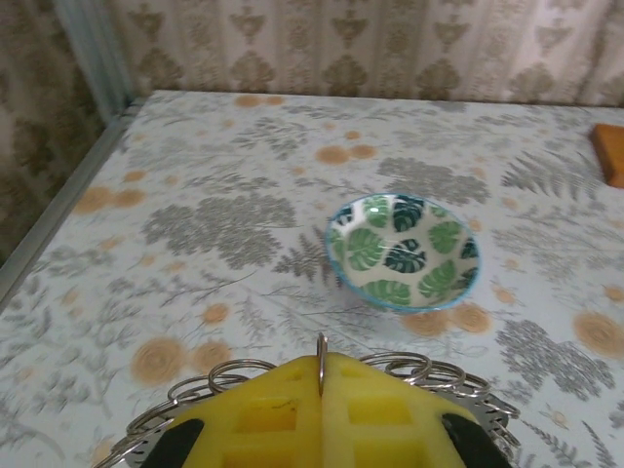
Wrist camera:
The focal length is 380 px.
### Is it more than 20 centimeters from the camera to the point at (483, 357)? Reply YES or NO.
YES

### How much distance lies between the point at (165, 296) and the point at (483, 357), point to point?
27 centimeters

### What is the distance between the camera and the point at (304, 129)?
52 centimeters

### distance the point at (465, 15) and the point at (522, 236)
32 centimeters

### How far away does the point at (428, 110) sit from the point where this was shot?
56 centimeters

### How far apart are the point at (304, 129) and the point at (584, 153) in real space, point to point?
37 centimeters

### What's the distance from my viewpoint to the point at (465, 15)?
51 centimeters

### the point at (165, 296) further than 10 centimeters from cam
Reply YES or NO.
YES

